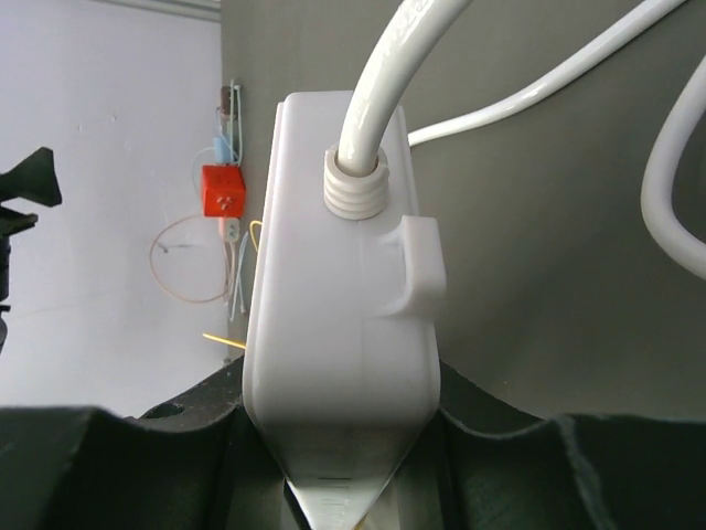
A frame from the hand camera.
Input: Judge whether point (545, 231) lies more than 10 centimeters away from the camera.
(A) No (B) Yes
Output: (B) Yes
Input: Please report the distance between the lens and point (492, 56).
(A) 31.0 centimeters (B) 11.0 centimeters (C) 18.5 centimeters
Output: (C) 18.5 centimeters
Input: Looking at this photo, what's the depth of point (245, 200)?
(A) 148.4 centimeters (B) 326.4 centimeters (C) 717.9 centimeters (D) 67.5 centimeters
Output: (D) 67.5 centimeters
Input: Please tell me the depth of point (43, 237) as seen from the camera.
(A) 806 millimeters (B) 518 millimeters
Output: (A) 806 millimeters
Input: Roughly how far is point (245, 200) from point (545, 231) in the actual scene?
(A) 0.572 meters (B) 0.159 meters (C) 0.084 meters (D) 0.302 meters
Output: (A) 0.572 meters
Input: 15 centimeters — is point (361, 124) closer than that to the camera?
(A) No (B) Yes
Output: (B) Yes
